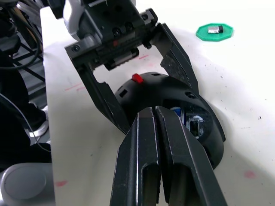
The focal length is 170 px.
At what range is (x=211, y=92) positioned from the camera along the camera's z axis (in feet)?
0.507

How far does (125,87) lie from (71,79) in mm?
109

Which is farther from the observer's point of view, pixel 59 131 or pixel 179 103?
pixel 59 131

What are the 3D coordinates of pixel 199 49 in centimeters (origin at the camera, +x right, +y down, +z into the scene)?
(7.7, -6.4, 20.8)

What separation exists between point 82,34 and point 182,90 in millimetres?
100

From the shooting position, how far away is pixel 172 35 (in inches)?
5.85

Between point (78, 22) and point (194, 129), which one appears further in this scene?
point (78, 22)

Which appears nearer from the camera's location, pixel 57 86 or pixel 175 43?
pixel 175 43

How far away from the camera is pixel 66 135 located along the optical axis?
164mm

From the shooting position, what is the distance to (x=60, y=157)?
0.149 metres

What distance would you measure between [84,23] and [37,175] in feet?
0.962

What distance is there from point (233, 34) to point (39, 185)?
1.279 ft

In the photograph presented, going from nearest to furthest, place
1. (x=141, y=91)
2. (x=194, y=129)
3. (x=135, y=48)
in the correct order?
(x=194, y=129) → (x=141, y=91) → (x=135, y=48)

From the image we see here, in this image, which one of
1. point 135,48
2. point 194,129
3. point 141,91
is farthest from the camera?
point 135,48

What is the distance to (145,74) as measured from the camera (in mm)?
159

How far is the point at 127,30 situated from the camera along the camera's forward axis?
13.1 centimetres

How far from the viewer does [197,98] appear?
0.129m

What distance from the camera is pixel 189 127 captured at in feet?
0.385

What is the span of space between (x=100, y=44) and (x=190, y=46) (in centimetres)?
13.4

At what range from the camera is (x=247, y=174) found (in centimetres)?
10.6

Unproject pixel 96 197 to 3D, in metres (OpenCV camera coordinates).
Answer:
(-0.029, 0.068, 0.119)

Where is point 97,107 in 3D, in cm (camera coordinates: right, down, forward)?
(-3.2, 0.5, 13.4)

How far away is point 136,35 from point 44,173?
30.7cm
